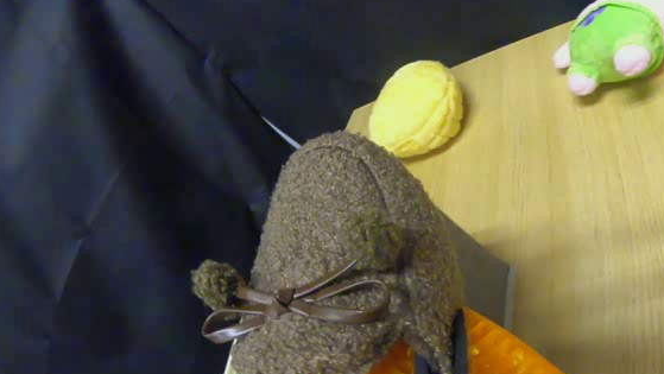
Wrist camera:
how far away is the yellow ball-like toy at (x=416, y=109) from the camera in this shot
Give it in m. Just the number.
0.551
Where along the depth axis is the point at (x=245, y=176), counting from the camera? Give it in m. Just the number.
1.128
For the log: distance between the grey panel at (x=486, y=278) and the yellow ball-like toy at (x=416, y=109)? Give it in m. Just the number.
0.321
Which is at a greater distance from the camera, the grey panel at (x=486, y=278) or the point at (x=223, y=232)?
point at (x=223, y=232)
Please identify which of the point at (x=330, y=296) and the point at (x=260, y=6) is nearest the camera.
point at (x=330, y=296)
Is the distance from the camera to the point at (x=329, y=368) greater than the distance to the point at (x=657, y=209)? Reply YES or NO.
NO
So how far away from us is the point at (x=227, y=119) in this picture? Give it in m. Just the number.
1.072
